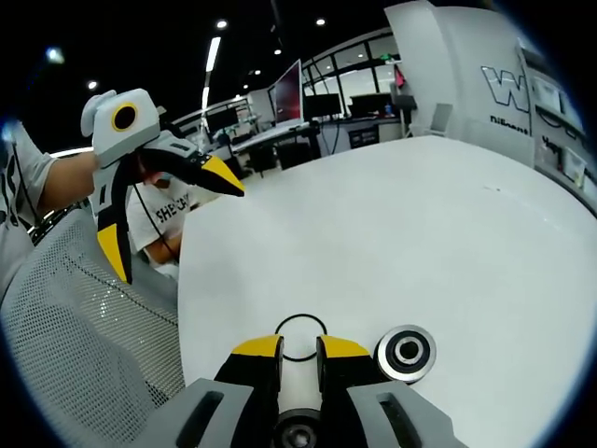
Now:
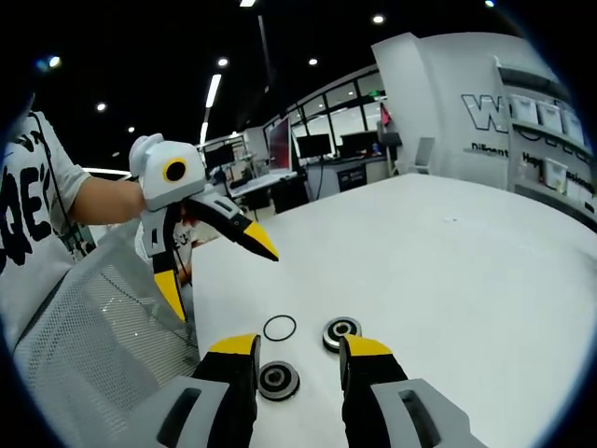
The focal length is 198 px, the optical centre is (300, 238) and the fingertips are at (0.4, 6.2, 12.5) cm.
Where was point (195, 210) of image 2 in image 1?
[151, 159]
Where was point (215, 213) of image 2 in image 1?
[171, 155]
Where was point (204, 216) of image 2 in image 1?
[163, 164]
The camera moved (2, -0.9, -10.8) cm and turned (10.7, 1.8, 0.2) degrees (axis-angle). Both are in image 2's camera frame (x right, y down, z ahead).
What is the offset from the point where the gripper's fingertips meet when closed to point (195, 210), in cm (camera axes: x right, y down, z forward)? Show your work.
In image 1: (151, 159)
Lens distortion: too large to triangulate
Depth by eye ≈ 21.3 cm
Right of the camera ≈ -12.6 cm
Down from the camera ≈ -3.4 cm
From the fingertips = (right, down, depth) − fingertips = (-12.6, -3.4, 21.3) − (0.4, 6.2, 12.5) = (-13.0, -9.6, 8.8) cm
Between the fingers? no
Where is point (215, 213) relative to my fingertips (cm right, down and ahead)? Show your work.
In image 1: (171, 155)
Lens distortion: too large to triangulate
Depth by eye ≈ 21.0 cm
Right of the camera ≈ -9.6 cm
Down from the camera ≈ -2.9 cm
From the fingertips = (right, down, depth) − fingertips = (-9.6, -2.9, 21.0) − (0.4, 6.2, 12.5) = (-10.0, -9.1, 8.5) cm
Between the fingers? no
